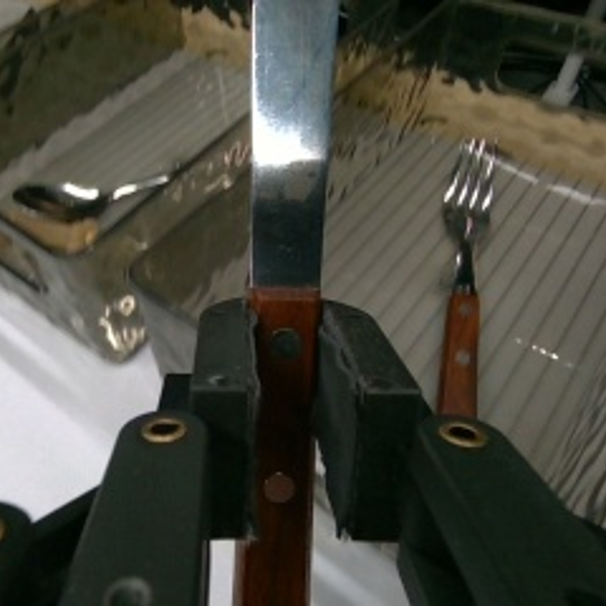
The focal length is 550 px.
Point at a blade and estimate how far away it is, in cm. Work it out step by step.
Pixel: (304, 180)
Edges: (254, 143), (327, 144)
Apparent size = sqrt((327 - 254)^2 + (144 - 143)^2) = 73 px
True size: about 1.1 cm
Distance from the camera = focal length * true size / apparent size = 550 * 1.1 / 73 = 8.3 cm
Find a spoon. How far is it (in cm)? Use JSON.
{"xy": [69, 203], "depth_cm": 31.8}
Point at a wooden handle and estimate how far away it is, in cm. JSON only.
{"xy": [460, 382], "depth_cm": 22.7}
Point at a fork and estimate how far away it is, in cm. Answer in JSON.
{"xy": [470, 193], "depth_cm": 30.9}
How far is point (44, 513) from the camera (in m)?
0.217
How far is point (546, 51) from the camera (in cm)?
29.0
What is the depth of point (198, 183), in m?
0.231
